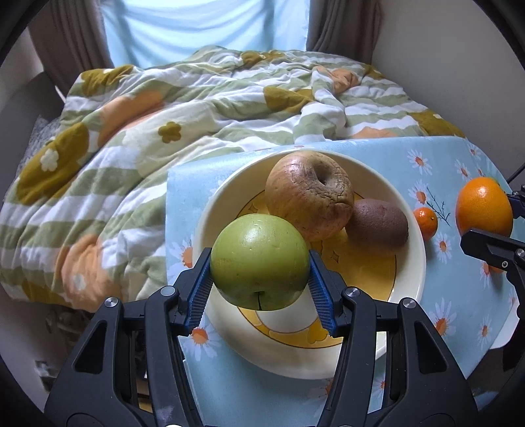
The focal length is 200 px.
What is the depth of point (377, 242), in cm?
14.6
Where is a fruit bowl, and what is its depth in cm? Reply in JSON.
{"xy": [287, 341], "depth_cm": 12.9}
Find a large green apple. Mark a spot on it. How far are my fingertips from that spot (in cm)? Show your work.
Where the fingertips would meet: pixel (260, 253), depth ≈ 13.1 cm
Large green apple: pixel (259, 255), depth ≈ 8.8 cm
Forward = object depth - fingertip depth = 8.8 - 13.1 = -4.3 cm
Right of the fingertips ≈ 0.0 cm
Down from the fingertips ≈ -1.0 cm
Straight-line distance = sqrt(forward^2 + right^2 + down^2) = sqrt((-4.3)^2 + 0.0^2 + (-1.0)^2) = 4.4 cm
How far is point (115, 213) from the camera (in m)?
0.410
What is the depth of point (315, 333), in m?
0.132
